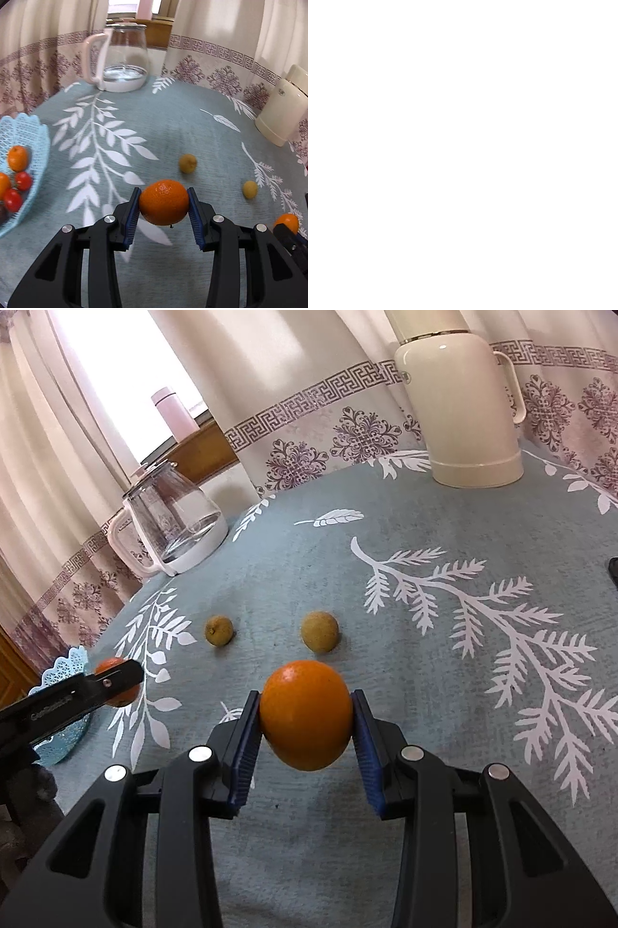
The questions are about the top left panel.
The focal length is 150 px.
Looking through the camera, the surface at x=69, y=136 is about 8.6 inches away.
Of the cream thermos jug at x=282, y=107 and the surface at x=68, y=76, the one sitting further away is the surface at x=68, y=76.
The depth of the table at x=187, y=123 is 11.3 inches.
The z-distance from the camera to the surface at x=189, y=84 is 17.8 inches.
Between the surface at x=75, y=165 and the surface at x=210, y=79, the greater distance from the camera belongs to the surface at x=210, y=79.
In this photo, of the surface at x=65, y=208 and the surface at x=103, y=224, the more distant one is the surface at x=65, y=208.
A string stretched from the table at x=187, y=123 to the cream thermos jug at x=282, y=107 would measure 11.0 inches.
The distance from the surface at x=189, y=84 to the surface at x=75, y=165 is 17.2 inches.
